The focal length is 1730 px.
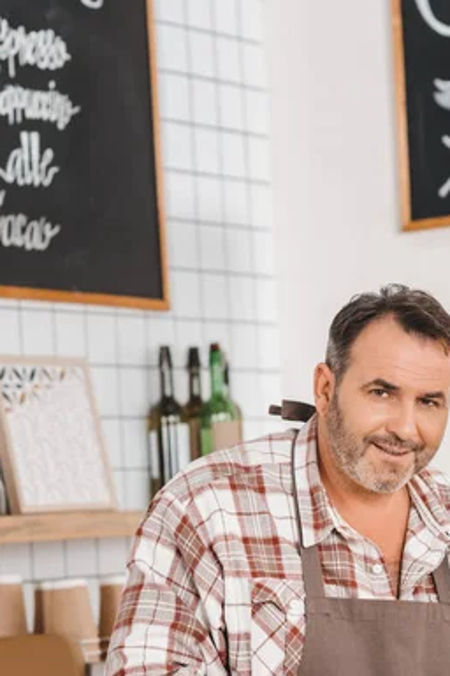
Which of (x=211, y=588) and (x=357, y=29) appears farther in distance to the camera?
(x=357, y=29)

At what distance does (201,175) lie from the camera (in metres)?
4.75

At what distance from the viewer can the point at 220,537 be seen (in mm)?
2398

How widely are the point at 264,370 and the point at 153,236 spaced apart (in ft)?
1.91

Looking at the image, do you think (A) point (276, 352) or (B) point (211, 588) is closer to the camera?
(B) point (211, 588)

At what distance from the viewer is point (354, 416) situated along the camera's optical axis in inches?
95.6

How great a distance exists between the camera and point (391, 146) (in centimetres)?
476

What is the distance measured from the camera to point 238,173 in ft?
16.0

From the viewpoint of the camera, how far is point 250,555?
2.42 metres

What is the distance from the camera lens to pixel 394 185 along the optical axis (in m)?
4.74

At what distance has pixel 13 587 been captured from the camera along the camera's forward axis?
377 cm

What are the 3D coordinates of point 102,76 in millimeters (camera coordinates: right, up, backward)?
(-312, 667, -4454)

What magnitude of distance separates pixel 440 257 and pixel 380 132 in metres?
0.41

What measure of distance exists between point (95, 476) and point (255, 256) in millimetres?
998

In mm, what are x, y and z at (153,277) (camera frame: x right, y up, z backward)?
(-184, 157, -4495)

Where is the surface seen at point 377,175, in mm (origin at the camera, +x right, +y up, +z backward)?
(419, 448, -4782)

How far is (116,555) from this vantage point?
4.33 meters

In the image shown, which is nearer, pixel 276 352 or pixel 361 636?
pixel 361 636

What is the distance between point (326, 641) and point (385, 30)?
2721 millimetres

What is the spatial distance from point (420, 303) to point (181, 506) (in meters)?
0.45

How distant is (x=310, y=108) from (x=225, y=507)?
2.67 metres
